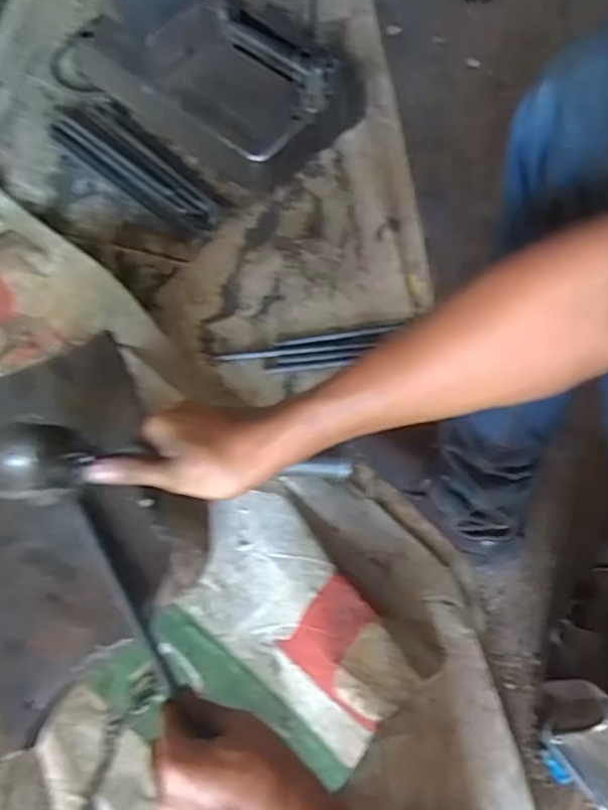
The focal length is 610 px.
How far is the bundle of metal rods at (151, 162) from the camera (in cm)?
97.3
